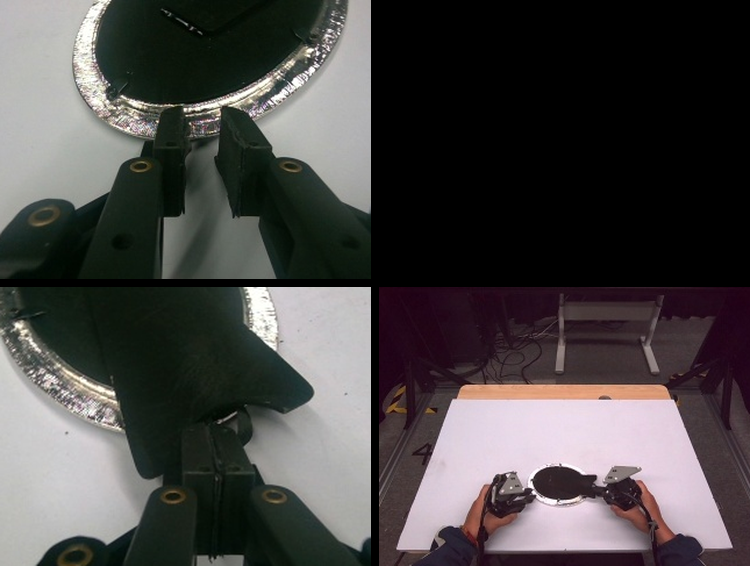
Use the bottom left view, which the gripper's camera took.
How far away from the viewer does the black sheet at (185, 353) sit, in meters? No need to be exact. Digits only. 0.11
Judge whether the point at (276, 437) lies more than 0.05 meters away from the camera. Yep.
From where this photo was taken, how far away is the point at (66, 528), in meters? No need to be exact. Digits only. 0.10
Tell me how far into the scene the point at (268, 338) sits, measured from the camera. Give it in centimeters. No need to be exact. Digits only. 14
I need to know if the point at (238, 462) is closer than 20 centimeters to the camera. Yep.
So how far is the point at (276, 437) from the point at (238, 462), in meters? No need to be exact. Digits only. 0.05
